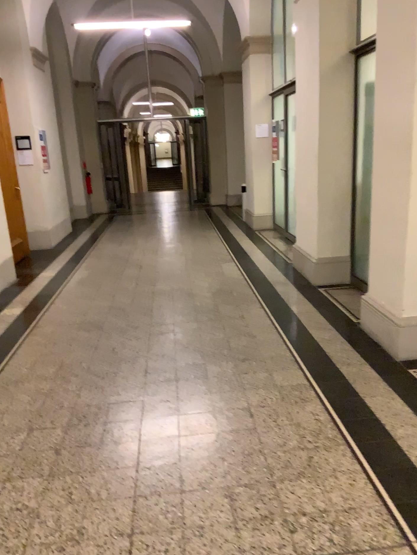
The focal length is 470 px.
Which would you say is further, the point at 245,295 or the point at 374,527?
the point at 245,295

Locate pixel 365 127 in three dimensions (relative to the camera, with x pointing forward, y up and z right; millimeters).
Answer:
(4317, 1385, 1443)

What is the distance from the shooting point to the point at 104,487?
2.08m

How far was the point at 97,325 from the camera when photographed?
13.1ft

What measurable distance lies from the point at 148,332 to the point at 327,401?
5.40ft

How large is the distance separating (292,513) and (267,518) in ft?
0.33

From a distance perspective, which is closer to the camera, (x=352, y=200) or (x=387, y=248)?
(x=387, y=248)

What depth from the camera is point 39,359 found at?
3.42 meters

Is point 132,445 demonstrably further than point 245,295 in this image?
No

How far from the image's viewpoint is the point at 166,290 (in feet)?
15.8

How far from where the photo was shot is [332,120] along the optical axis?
442 centimetres

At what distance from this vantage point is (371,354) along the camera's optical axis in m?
3.18

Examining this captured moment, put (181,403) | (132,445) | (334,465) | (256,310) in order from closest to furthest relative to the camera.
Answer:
(334,465) → (132,445) → (181,403) → (256,310)

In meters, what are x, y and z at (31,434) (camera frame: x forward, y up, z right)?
(2.53, -0.84, -0.95)

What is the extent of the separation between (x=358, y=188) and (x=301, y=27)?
5.65 ft

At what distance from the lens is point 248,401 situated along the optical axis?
8.91ft

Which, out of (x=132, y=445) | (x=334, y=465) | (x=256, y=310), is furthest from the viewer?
(x=256, y=310)

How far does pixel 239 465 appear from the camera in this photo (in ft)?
7.15

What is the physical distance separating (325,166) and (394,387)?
2480 millimetres

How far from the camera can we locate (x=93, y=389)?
9.65 feet

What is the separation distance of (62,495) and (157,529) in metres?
0.48

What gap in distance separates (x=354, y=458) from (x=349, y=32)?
148 inches

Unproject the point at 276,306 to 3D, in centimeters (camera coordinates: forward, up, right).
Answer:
(420, -26, 61)
